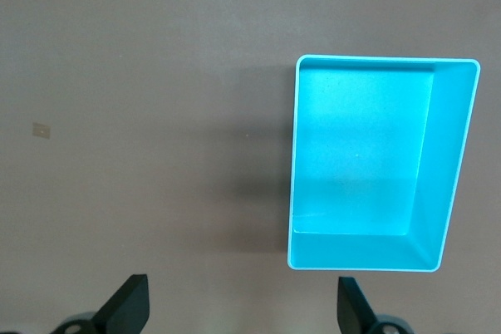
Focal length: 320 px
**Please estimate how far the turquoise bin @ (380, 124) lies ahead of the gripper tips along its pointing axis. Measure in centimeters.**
Around 38.6 centimeters

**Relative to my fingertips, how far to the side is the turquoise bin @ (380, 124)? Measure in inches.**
8.0 inches to the right

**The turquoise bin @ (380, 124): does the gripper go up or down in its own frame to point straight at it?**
Up

